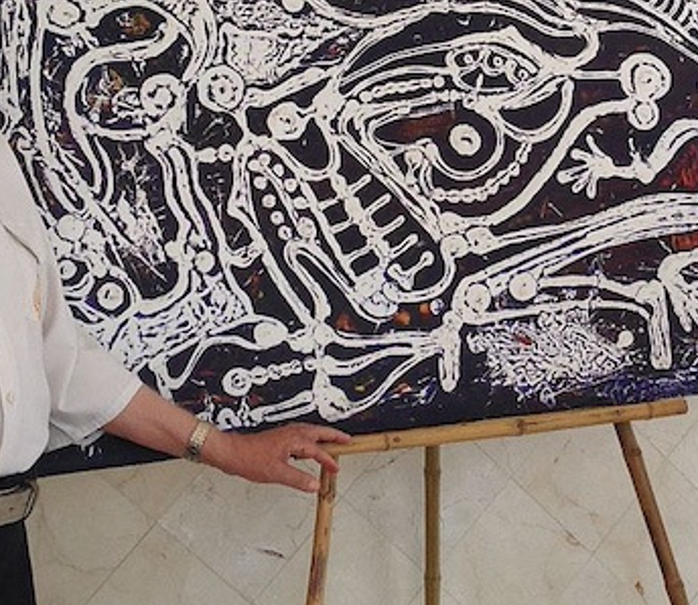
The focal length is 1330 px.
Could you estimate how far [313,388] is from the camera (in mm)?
2082

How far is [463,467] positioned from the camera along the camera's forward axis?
2.75m

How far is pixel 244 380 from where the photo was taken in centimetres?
206

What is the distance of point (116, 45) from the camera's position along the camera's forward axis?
6.67ft

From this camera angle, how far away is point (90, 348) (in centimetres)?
197

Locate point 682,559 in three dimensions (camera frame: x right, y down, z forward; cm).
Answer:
(72, 55, 293)

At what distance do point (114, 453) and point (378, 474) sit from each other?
0.78 metres

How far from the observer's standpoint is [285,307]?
2.08 metres

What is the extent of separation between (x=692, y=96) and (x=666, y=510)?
972 millimetres

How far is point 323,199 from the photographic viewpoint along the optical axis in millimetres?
2130

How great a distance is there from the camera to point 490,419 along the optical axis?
2171 mm

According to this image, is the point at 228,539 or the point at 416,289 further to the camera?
the point at 228,539

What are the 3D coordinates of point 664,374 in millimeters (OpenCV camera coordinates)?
(532, 121, 2289)

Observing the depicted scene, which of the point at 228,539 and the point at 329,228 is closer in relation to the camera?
the point at 329,228

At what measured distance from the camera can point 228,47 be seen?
210 centimetres

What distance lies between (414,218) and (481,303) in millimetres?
177

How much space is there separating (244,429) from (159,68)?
58 centimetres

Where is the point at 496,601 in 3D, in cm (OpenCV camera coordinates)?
(30, 62, 279)

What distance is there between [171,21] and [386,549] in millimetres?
1172

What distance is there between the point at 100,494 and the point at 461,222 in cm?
85

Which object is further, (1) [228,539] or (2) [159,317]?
(1) [228,539]
